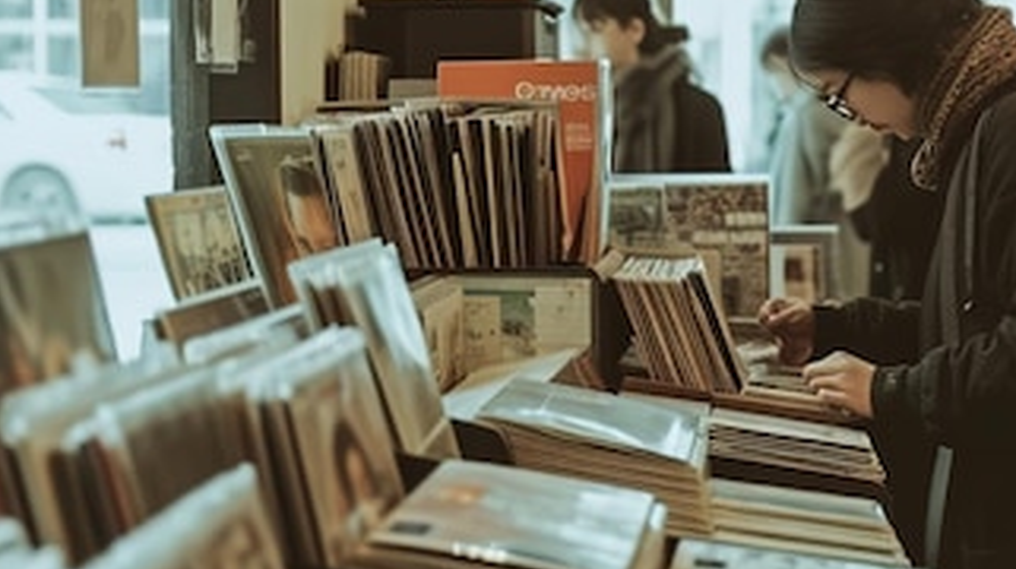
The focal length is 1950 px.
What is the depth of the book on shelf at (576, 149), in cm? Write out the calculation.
Opposite edges: (566, 60), (566, 262)
Physical size ≈ 31.3 cm
Size in the image = 262 − 60 = 202 px
Depth = focal length × physical size / size in the image = 1950 × 31.3 / 202 = 302.2 cm
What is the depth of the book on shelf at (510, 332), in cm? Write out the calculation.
Opposite edges: (438, 279), (599, 279)
Physical size ≈ 21.8 cm
Size in the image = 599 − 438 = 161 px
Depth = focal length × physical size / size in the image = 1950 × 21.8 / 161 = 264.0 cm
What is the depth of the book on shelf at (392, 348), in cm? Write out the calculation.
Opposite edges: (340, 248), (421, 459)
Physical size ≈ 18.8 cm
Size in the image = √((421 − 340)² + (459 − 248)²) = 226 px
Depth = focal length × physical size / size in the image = 1950 × 18.8 / 226 = 162.2 cm
